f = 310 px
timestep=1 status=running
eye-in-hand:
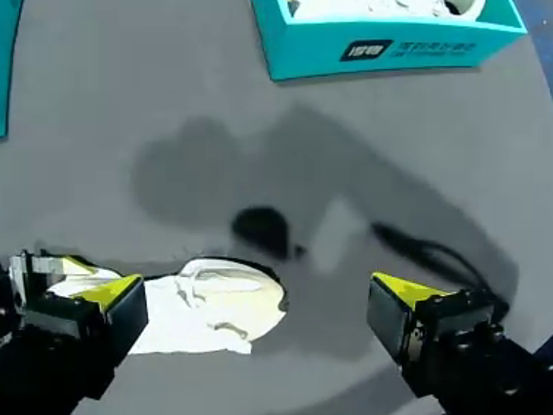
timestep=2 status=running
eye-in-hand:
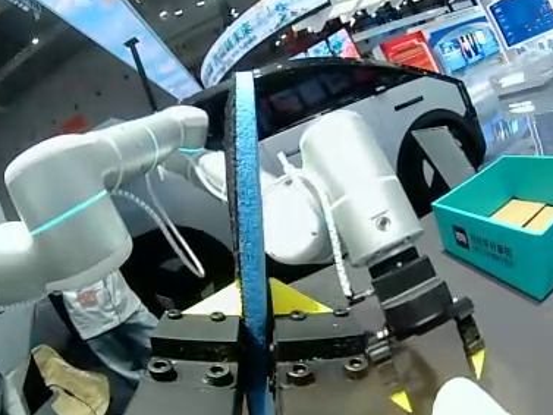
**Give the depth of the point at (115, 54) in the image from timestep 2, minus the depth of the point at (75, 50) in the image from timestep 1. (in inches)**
213.2 inches

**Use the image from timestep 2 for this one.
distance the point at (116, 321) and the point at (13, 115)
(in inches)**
About 286.4 inches

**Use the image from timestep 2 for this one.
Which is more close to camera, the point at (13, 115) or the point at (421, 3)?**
The point at (13, 115)

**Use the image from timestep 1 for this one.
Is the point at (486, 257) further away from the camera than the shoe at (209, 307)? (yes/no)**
Yes

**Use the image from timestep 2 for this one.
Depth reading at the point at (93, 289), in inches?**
About 50.8 inches

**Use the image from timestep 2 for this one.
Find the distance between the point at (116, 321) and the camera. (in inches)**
About 52.6 inches

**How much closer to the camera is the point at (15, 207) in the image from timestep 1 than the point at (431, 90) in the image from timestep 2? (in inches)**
88.0 inches

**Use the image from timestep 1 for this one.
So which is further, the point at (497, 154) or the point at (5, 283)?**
The point at (497, 154)

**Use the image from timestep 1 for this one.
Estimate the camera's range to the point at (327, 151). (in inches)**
About 15.3 inches

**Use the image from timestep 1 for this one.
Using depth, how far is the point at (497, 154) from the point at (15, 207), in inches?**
About 30.0 inches

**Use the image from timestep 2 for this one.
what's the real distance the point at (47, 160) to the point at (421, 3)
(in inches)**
About 355.6 inches

